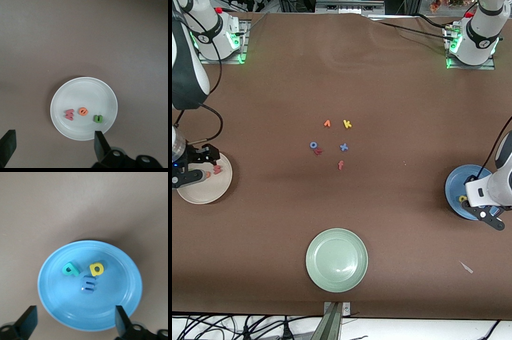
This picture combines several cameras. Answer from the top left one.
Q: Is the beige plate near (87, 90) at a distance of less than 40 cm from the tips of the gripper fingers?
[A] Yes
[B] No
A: A
